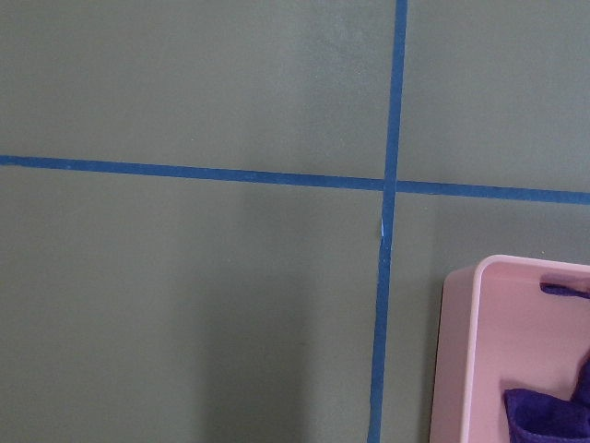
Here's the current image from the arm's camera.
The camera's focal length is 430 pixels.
Quick one: depth of the spot at pixel (x=334, y=275)? Measure in inches.
14.2 in
How far is the spot at pixel (x=503, y=282) from me, looking through this camera? Measure in inches.
13.6 in
What's the straight distance from the spot at pixel (x=334, y=275) over to the spot at pixel (x=105, y=240)? Measure in inches.
8.0 in
At what distance from the camera does the spot at pixel (x=105, y=240) appear? Measure in inches.
14.9 in
